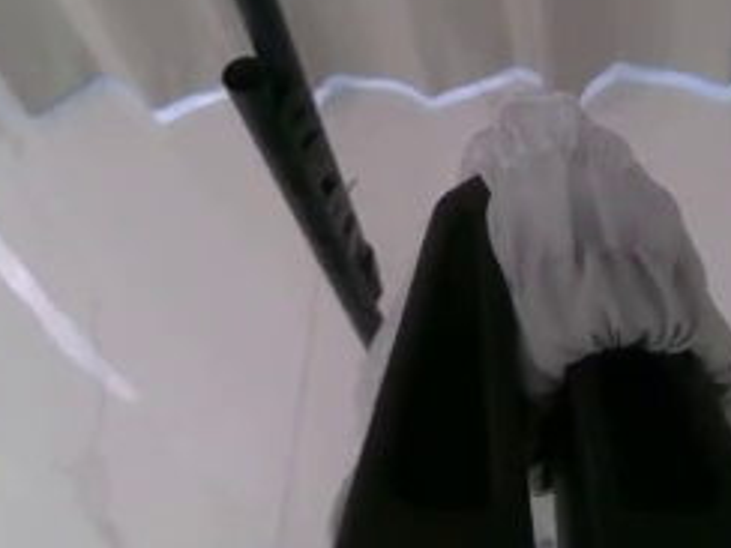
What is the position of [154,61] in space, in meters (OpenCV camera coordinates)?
(-0.303, -0.310, 1.424)

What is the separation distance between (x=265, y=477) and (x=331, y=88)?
578 millimetres

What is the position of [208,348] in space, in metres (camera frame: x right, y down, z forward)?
(-0.200, 0.097, 1.287)

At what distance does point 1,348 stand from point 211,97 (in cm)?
46.3

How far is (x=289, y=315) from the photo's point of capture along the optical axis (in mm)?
1286

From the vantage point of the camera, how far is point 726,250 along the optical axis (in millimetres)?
1208

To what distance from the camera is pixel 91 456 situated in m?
1.25

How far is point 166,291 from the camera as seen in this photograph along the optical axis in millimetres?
1340

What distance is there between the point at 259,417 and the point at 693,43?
2.468 feet

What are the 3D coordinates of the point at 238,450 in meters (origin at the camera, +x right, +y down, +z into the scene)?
(-0.152, 0.216, 1.216)

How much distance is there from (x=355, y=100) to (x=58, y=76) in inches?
18.05

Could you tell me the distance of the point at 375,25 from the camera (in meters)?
1.33

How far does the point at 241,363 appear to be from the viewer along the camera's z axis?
1.27m

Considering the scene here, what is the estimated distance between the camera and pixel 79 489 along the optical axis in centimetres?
123.4

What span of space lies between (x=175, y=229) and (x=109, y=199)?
12.3 cm

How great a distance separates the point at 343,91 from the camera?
1440mm

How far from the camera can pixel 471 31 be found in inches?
51.44

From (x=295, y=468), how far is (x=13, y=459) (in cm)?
37.0
